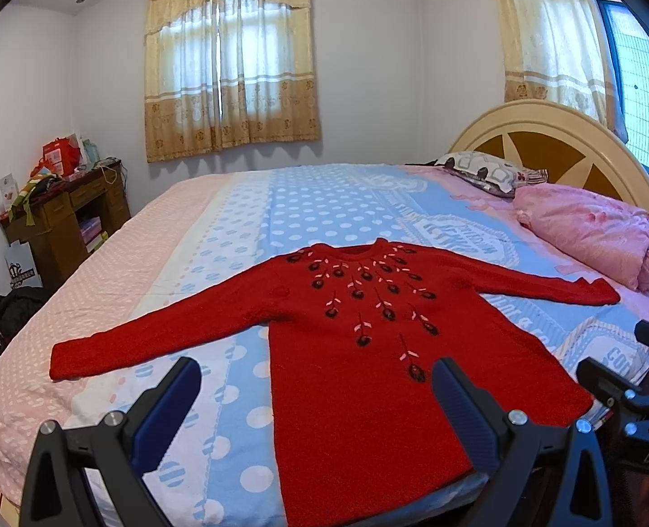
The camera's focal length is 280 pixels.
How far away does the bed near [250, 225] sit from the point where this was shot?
73.5 cm
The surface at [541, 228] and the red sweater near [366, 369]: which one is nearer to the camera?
The red sweater near [366, 369]
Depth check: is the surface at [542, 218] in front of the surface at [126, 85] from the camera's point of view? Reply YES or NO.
YES
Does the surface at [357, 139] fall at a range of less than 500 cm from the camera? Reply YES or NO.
YES
